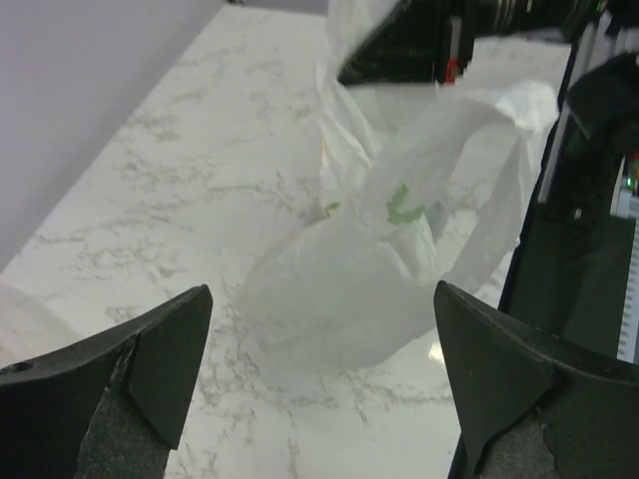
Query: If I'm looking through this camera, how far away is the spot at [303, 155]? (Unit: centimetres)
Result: Roughly 62.0 centimetres from the viewpoint.
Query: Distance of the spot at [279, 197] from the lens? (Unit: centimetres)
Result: Roughly 59.0 centimetres from the viewpoint.
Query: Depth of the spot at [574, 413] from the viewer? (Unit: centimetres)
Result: The spot at [574, 413] sits about 6.6 centimetres away.
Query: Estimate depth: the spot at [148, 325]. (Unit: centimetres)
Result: The spot at [148, 325] sits about 9.9 centimetres away.
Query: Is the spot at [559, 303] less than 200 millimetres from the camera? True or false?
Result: false
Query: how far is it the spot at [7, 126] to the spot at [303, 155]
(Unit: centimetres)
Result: Estimated: 44.6 centimetres.
